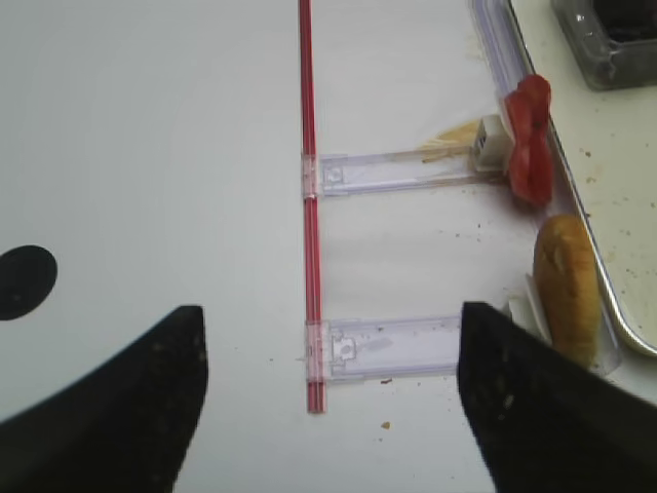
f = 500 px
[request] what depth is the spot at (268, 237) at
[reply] 37.5 centimetres from the camera.
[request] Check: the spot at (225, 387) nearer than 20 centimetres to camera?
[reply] No
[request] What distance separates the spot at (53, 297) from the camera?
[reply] I'd estimate 36.8 centimetres.
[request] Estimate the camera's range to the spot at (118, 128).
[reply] I'd say 44.4 centimetres.
